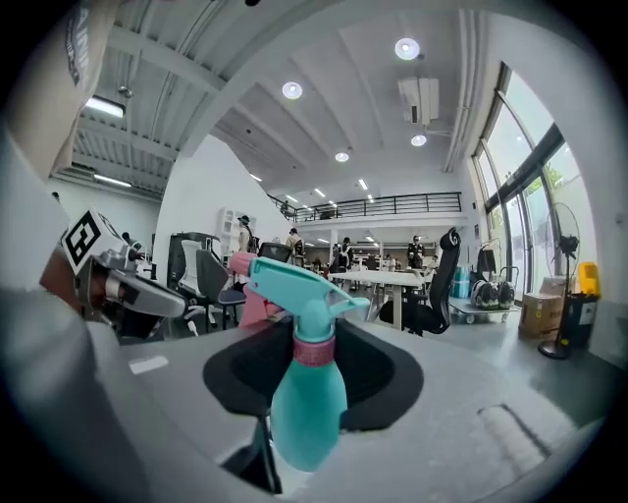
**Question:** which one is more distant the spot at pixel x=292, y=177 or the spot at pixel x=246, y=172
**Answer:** The spot at pixel x=292, y=177 sits farther back.

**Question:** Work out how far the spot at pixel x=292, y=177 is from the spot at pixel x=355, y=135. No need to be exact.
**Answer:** Close to 3.9 m.

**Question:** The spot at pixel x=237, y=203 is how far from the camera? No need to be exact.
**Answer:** The spot at pixel x=237, y=203 sits about 3.5 m away.

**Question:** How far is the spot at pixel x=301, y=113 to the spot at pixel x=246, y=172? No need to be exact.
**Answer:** Close to 3.0 m.

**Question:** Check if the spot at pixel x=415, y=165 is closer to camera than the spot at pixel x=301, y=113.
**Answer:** no

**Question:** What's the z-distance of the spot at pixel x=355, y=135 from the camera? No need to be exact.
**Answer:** The spot at pixel x=355, y=135 sits about 4.8 m away.

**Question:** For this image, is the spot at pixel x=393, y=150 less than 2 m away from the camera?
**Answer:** no

